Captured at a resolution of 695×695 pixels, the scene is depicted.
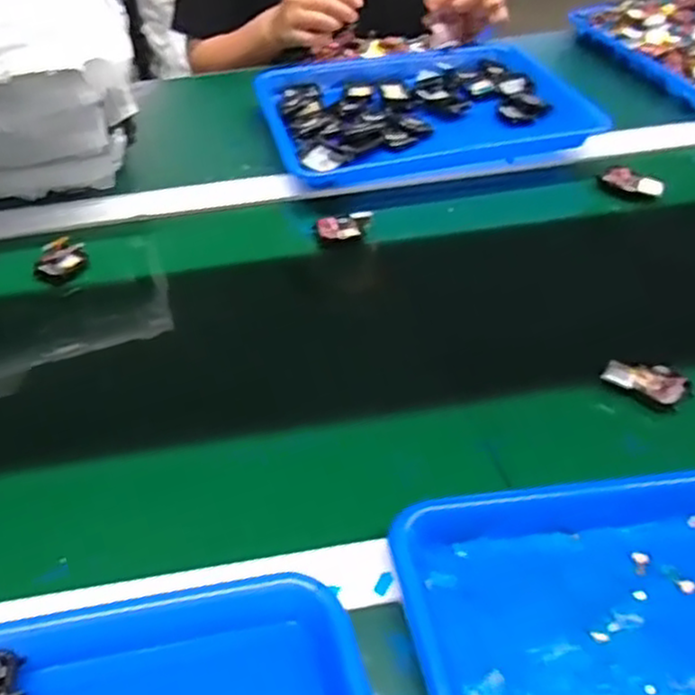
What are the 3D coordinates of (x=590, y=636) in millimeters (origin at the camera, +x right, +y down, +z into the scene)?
(128, 157, 412)

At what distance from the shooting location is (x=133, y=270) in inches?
30.09

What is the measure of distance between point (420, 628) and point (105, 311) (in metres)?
0.55

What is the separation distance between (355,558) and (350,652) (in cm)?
7.4

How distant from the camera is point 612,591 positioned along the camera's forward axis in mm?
435

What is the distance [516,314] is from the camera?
5.120 feet

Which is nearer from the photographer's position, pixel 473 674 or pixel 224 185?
pixel 473 674

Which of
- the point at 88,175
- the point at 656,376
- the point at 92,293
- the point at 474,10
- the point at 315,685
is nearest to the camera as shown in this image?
the point at 315,685

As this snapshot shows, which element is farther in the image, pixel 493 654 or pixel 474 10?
pixel 474 10

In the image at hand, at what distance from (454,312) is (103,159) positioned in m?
1.02

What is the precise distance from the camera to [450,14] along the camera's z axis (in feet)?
2.95

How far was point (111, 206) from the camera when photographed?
698 millimetres

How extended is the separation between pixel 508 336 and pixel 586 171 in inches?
30.85

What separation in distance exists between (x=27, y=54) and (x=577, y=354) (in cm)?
123.7

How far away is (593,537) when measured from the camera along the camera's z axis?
0.46m

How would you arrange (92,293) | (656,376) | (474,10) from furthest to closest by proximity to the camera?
(474,10) > (92,293) > (656,376)

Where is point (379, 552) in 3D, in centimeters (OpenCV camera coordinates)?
(1.7, 12.5, 44.4)

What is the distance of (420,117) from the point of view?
78.5cm

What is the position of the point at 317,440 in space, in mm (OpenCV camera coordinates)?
(-32, 90, 700)

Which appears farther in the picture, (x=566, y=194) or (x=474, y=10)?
(x=474, y=10)

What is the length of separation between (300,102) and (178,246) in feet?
0.71

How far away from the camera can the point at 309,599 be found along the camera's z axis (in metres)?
0.39

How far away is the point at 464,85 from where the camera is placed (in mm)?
863
